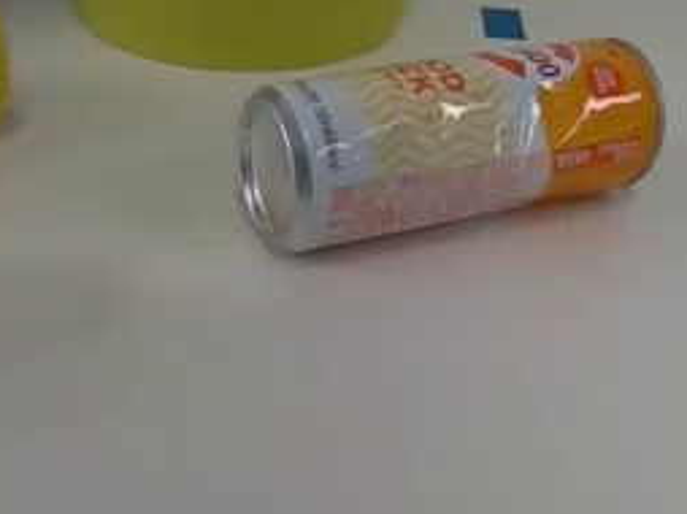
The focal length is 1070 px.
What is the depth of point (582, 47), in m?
0.349
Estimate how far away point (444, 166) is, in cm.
32.3
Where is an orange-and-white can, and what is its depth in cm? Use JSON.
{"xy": [323, 163], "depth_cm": 30.8}
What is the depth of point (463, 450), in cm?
27.3
